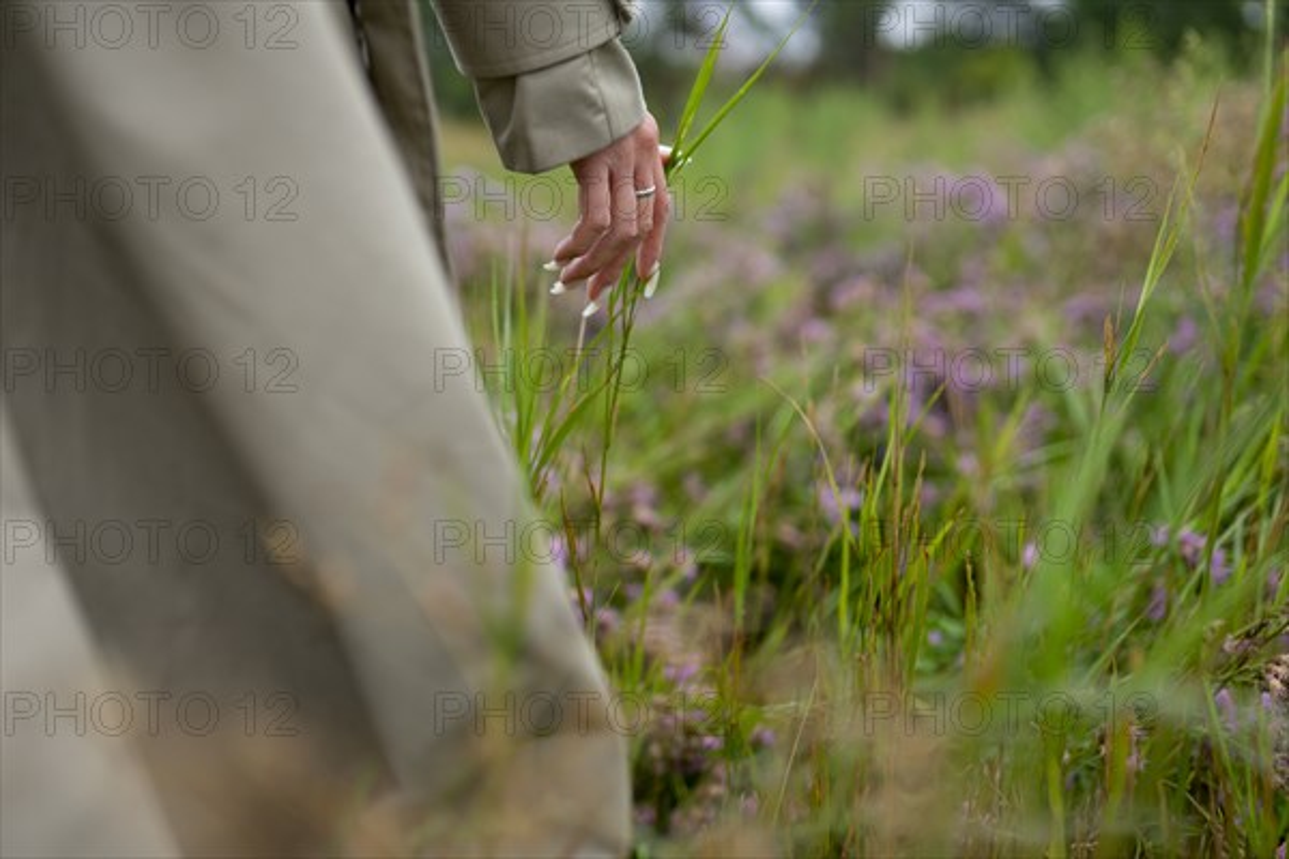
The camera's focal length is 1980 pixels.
Estimate depth: the coat cuff at [563, 108]. (Unit: centimeters) No need to be exact. Leave out the unit.
166
